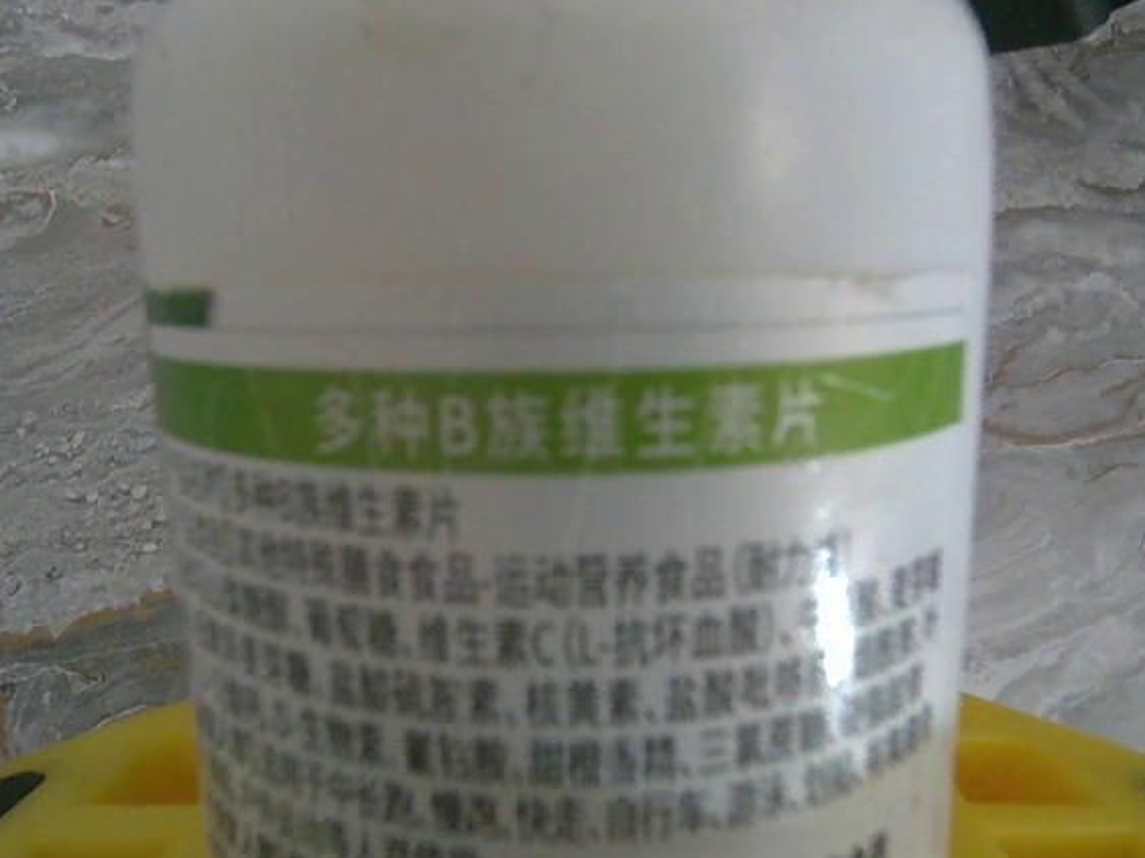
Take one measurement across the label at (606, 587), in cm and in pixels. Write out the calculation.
Real size ≈ 5.2 cm
Edges: (188, 598), (965, 579)
Size in pixels = √((965 − 188)² + (598 − 579)²) = 777 px
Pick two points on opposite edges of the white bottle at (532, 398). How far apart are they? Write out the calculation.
Real size ≈ 5.3 cm
Edges: (159, 398), (977, 398)
Size in pixels = 977 − 159 = 818 px
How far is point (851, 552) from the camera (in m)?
0.046
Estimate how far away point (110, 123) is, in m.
0.219
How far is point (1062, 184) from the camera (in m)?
0.254
